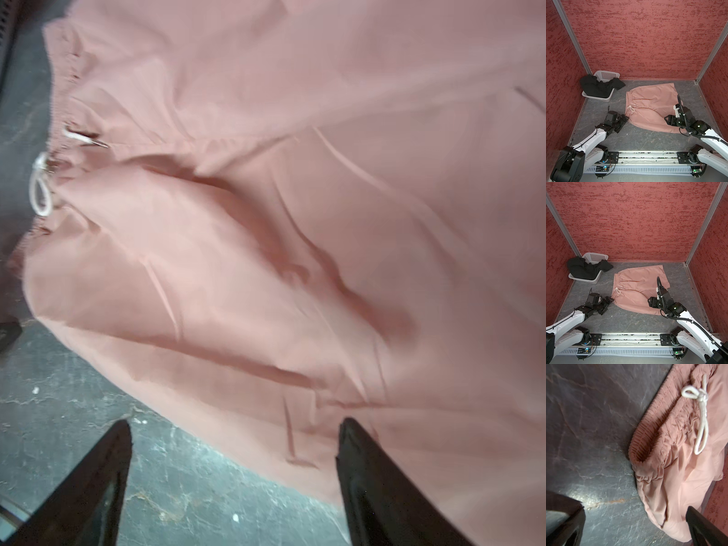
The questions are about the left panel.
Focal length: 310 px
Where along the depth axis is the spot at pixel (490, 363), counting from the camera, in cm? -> 18.8 cm
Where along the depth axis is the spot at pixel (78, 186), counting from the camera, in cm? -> 24.8 cm
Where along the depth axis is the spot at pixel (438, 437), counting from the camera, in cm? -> 19.2 cm
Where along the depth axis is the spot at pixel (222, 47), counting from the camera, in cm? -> 23.1 cm
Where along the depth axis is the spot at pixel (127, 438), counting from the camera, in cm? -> 8.8 cm
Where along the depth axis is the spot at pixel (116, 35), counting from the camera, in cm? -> 31.0 cm
